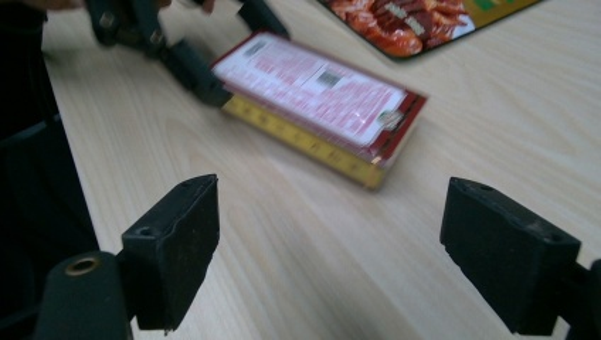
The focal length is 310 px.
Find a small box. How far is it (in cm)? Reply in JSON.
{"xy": [340, 114], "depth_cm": 16.3}
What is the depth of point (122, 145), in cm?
21.7
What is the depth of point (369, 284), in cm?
14.1
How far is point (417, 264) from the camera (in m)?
0.144
